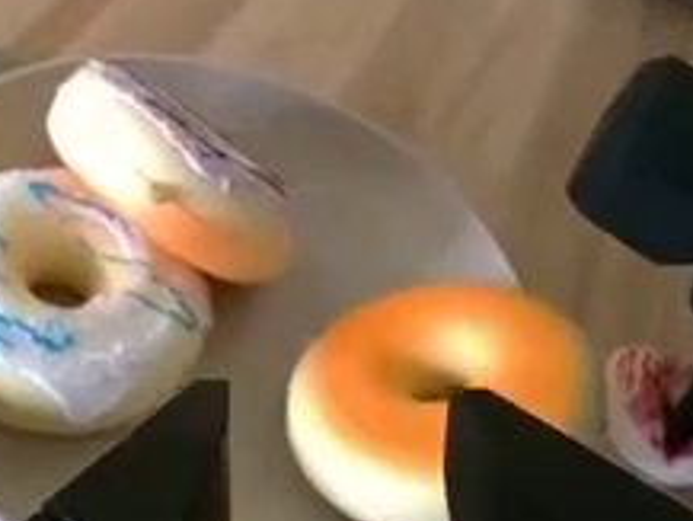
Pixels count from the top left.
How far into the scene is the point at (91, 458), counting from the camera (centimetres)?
26.2 cm
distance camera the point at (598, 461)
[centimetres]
8.9 cm
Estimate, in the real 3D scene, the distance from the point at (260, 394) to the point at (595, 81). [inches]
11.4 in
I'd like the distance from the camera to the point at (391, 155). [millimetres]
364 mm
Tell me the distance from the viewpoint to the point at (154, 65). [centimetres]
35.1 cm
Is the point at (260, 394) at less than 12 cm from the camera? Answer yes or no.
no
